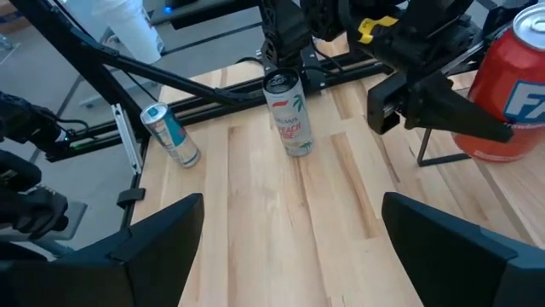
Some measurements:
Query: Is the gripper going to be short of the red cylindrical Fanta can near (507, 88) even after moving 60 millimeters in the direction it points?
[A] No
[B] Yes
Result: B
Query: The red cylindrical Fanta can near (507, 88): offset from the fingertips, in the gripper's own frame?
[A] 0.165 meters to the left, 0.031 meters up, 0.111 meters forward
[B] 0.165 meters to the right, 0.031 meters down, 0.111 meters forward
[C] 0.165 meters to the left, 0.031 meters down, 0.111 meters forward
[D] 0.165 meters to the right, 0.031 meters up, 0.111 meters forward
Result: D
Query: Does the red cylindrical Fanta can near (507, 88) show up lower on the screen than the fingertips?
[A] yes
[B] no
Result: B
